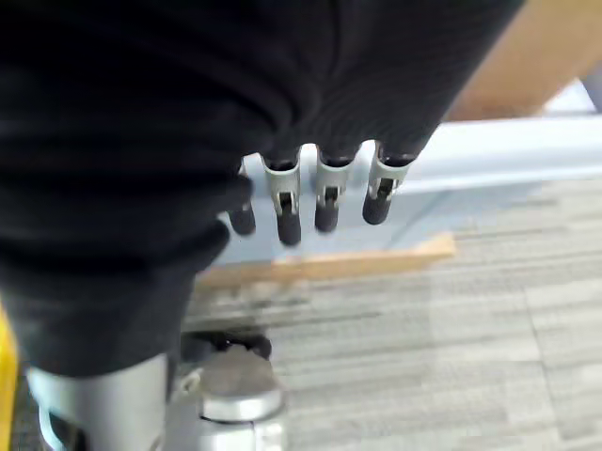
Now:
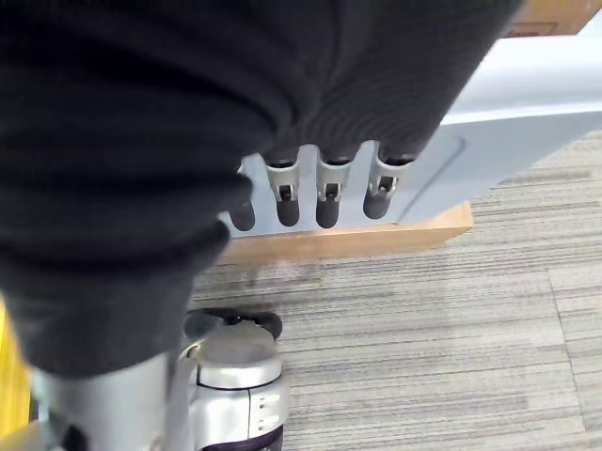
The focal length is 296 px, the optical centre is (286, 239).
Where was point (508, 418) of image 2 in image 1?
[490, 433]
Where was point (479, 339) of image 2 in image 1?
[461, 357]
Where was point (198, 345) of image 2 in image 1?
[195, 376]
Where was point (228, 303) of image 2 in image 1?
[219, 325]
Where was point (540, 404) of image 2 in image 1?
[519, 418]
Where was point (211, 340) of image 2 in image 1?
[209, 370]
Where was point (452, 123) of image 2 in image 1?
[436, 179]
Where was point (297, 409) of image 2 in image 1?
[289, 432]
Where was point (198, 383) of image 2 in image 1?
[201, 416]
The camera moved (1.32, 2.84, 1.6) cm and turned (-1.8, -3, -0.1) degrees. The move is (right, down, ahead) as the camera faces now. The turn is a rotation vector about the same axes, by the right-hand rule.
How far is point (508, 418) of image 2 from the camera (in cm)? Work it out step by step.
Same point in image 1: (490, 433)
Lens distortion: small
Without the rotation = (490, 433) rotated by (1.8, 3, 0.1) degrees = (509, 427)
Disparity in y = 427 - 418 = 9 px, too small to triangulate
Depth ≈ 54.6 cm
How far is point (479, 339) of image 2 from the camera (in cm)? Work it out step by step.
Same point in image 1: (461, 357)
Lens distortion: small
Without the rotation = (461, 357) rotated by (1.8, 3, 0.1) degrees = (480, 350)
Disparity in y = 350 - 339 = 11 px
Pixels from centre = 350 - 239 = 111 px
Depth = (focal length × move down - pixels from centre × move ahead) / disparity = (296 × 2.84 - 111 × 1.6) / 11 = (840.64 - 177.6) / 11 = 663.04 / 11 = 60.3 cm
